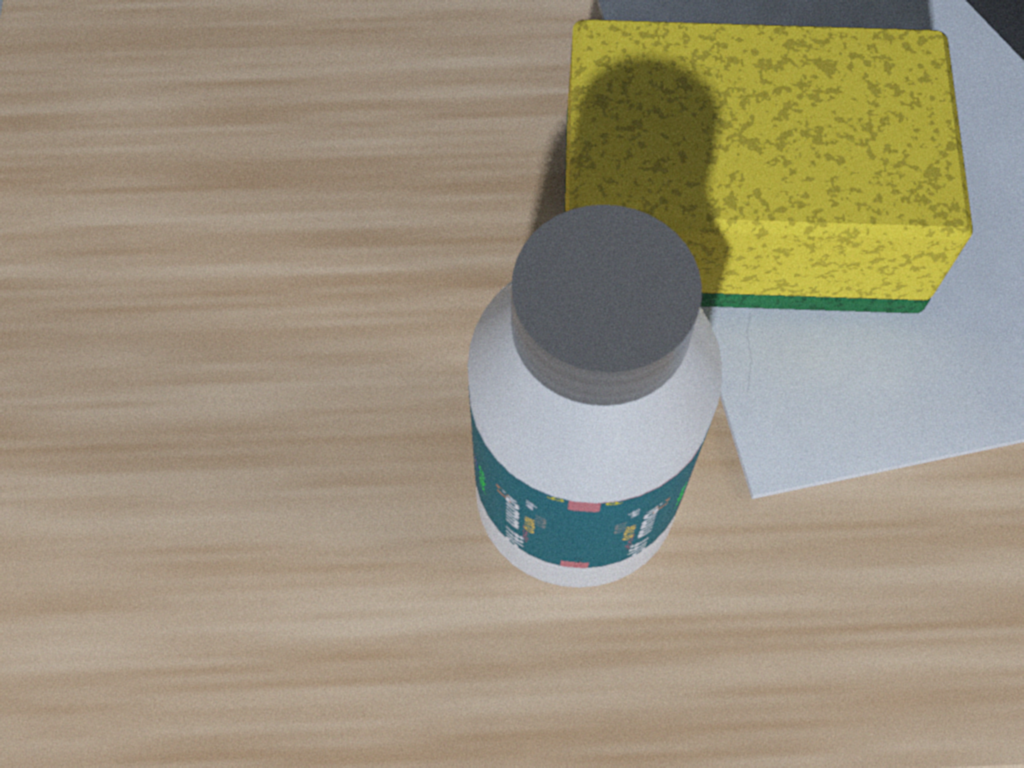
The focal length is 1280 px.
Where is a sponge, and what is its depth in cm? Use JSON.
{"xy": [777, 155], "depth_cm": 27.8}
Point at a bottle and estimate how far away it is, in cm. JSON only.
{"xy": [591, 395], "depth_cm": 20.3}
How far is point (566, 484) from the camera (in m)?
0.220
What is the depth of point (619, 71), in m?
0.287
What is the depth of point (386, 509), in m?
0.286
